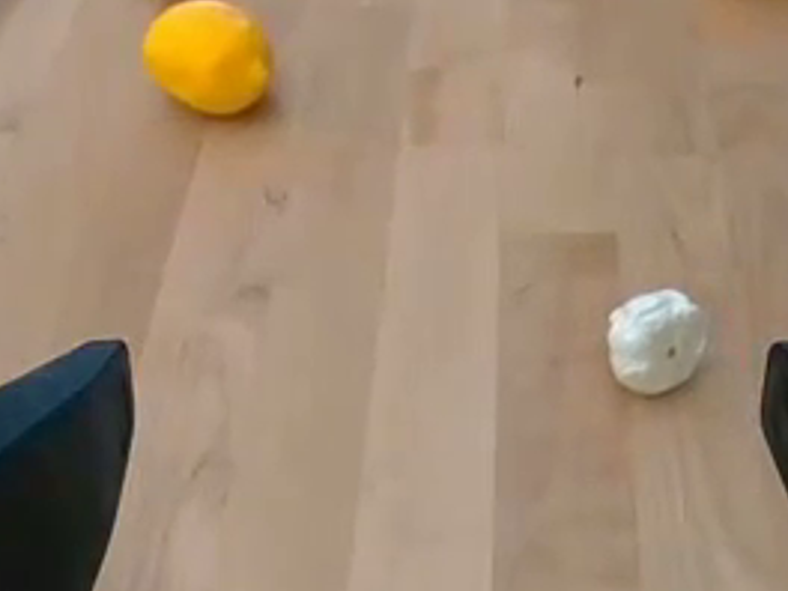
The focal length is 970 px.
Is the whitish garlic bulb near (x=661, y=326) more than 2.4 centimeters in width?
Yep
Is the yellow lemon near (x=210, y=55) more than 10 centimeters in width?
Nope
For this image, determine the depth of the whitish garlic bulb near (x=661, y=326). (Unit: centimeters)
Around 33.3 centimeters
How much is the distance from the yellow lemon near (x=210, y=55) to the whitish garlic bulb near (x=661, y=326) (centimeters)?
Around 23.1 centimeters
